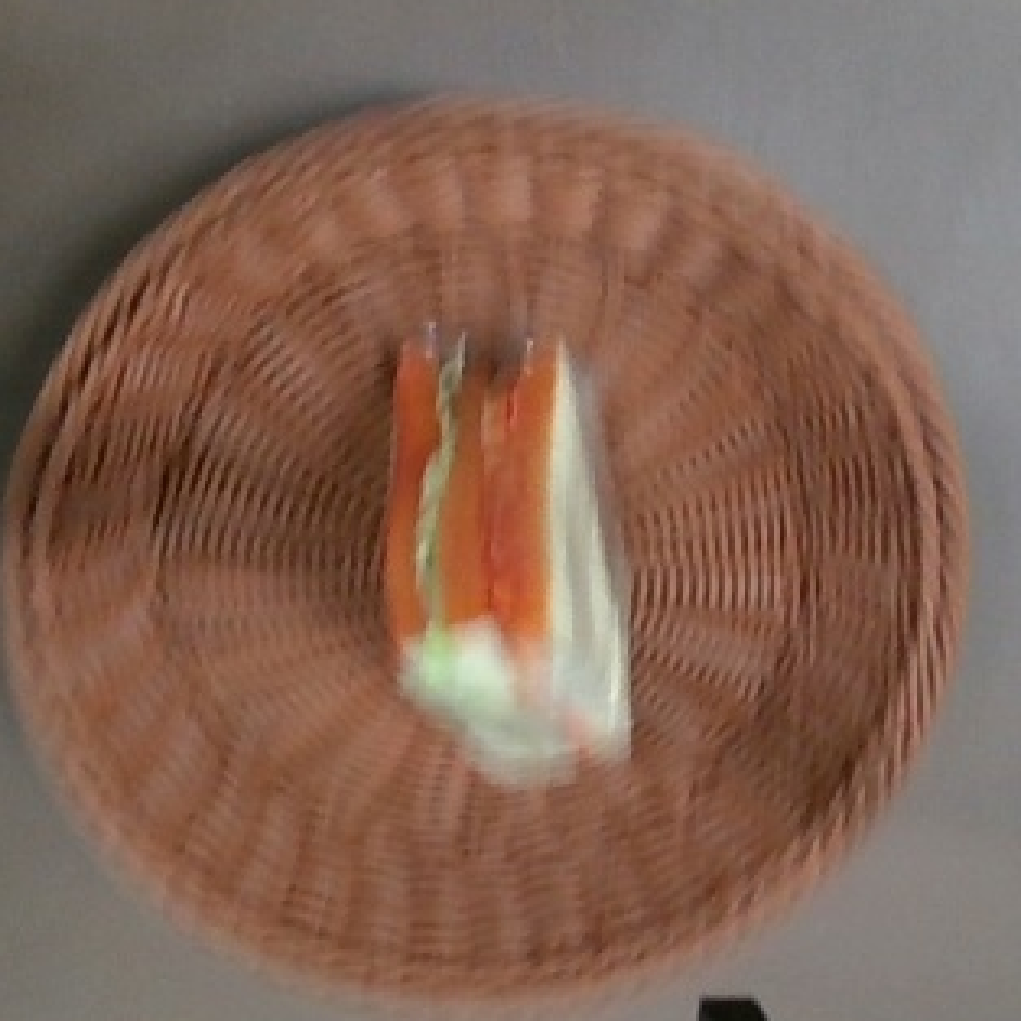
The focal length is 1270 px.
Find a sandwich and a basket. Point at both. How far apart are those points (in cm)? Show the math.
Sandwich: pixel (502, 554), depth ≈ 31.4 cm
Basket: pixel (173, 729), depth ≈ 41.6 cm
Gap across the image ≈ 12.3 cm
Depth gap = 41.6 − 31.4 = 10.2 cm
Distance = √(gap across the image² + depth gap²) = √(12.3² + 10.2²) = 16.0 cm
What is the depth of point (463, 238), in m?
0.39
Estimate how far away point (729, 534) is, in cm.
42.3
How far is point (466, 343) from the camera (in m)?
0.39
